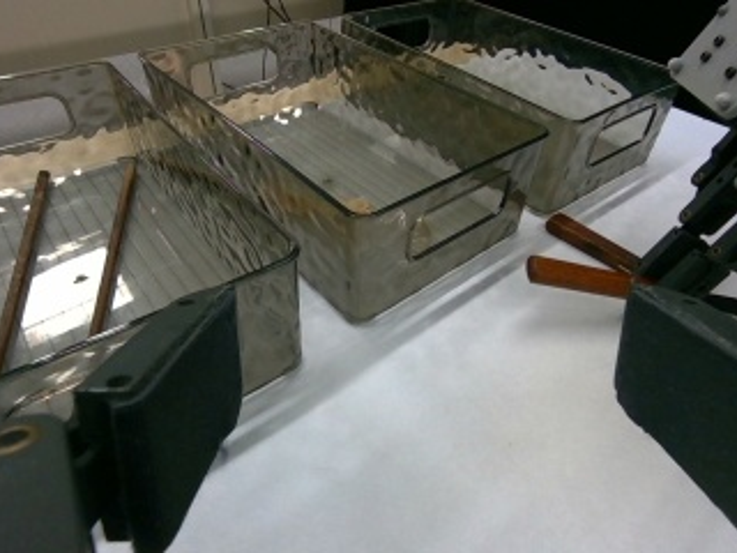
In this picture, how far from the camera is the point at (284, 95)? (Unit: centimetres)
I'd estimate 46.8 cm.
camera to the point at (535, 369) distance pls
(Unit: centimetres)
26.3 cm, roughly.
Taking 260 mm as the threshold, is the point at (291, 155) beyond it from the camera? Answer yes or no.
yes
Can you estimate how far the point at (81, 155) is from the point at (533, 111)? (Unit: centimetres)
Estimated: 33.2 cm.
